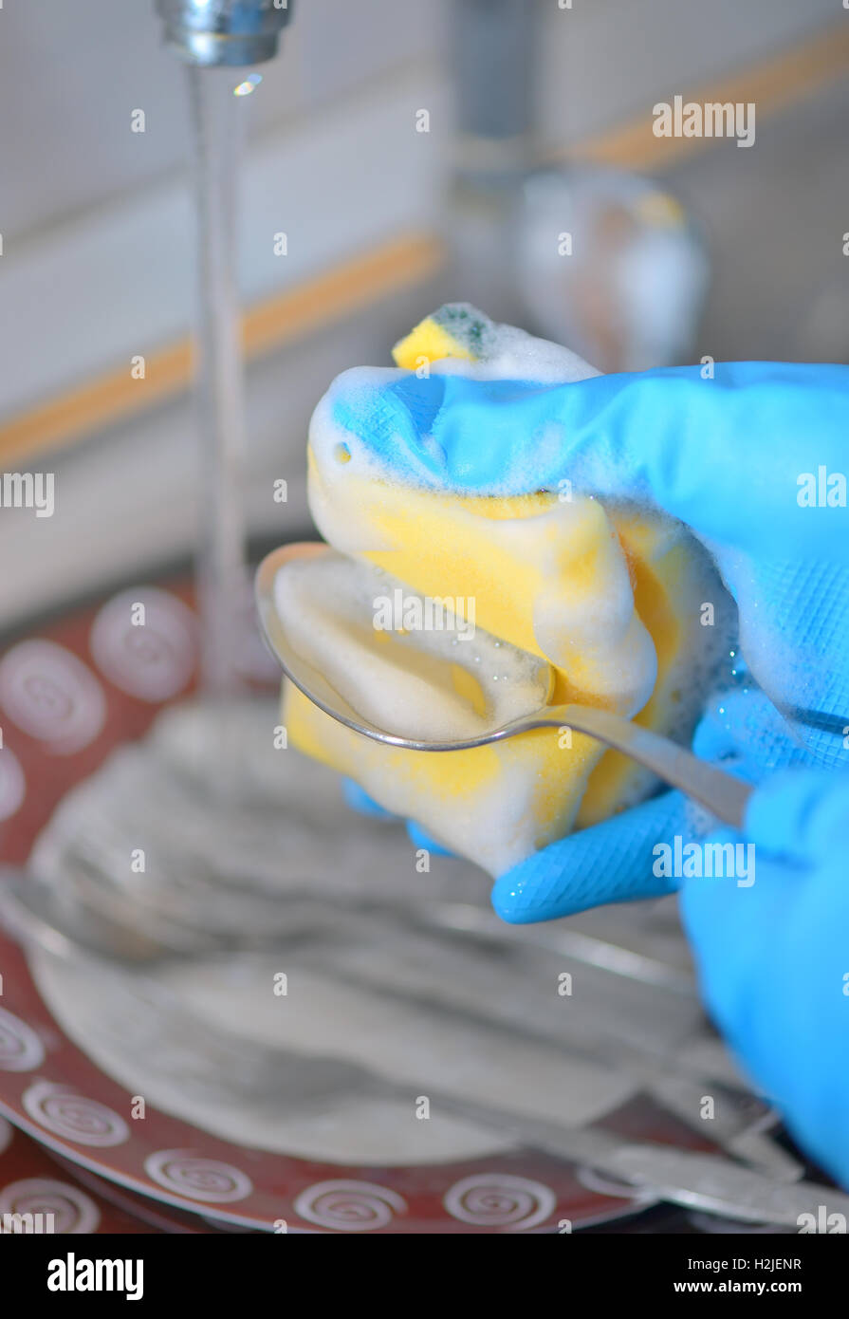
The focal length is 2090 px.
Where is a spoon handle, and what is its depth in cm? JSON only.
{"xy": [653, 756], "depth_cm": 38.0}
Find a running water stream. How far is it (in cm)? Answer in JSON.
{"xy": [218, 376], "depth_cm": 52.0}
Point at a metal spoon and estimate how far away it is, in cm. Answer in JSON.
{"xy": [544, 716], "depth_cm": 39.6}
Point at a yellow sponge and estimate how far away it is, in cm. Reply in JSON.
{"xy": [521, 604], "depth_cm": 39.6}
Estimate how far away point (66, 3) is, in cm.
61.9
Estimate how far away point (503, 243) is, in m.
0.748
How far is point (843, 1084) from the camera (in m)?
0.361
